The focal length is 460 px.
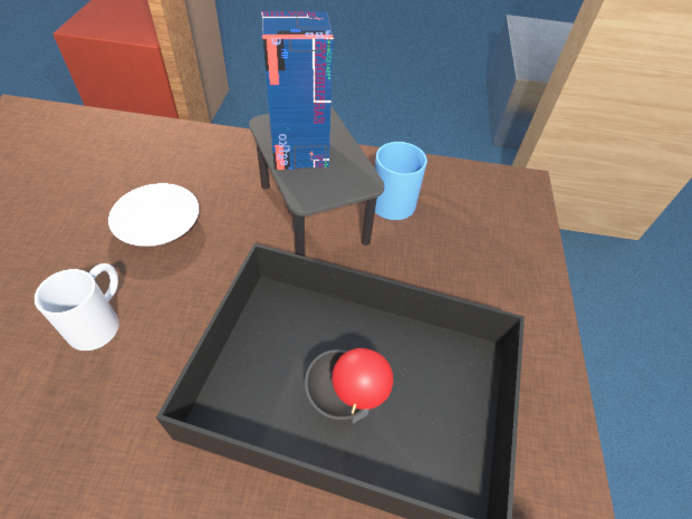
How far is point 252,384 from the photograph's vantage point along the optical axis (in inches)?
23.50

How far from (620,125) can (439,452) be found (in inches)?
51.22

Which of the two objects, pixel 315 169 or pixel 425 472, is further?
pixel 315 169

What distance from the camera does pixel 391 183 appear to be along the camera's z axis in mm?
735

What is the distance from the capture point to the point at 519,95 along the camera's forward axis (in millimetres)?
1883

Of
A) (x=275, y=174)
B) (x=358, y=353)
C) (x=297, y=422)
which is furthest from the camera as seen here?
(x=275, y=174)

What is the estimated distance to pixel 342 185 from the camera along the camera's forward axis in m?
0.651

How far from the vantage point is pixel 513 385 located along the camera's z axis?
0.547m

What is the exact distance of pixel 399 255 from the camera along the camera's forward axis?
0.749 meters

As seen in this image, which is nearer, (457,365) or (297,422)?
(297,422)

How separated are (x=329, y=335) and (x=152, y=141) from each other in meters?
0.543

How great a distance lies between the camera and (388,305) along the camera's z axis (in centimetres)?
66.2

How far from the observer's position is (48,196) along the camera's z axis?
0.785 m

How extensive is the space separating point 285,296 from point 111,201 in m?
0.361

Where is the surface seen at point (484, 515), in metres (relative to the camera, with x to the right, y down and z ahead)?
(0.157, 0.289, 0.517)

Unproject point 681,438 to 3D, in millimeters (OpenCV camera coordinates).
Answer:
(958, 510, 1303)

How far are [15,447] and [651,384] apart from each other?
5.210 feet
